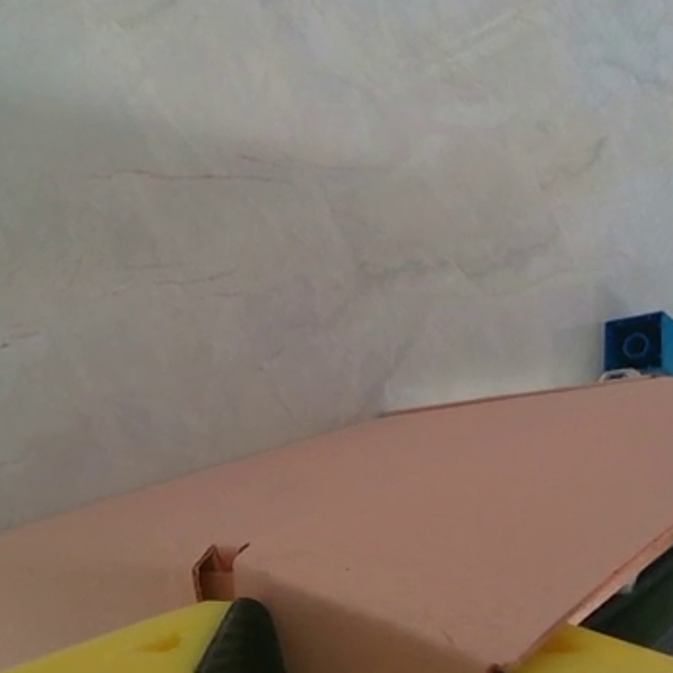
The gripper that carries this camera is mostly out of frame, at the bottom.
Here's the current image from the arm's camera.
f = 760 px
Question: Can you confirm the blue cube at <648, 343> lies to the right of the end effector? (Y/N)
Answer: Y.

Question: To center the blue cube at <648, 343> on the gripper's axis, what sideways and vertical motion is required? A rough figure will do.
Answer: Right: 6 inches, down: 4 inches.

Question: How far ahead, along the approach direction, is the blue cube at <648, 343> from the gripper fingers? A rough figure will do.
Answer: 11 inches.

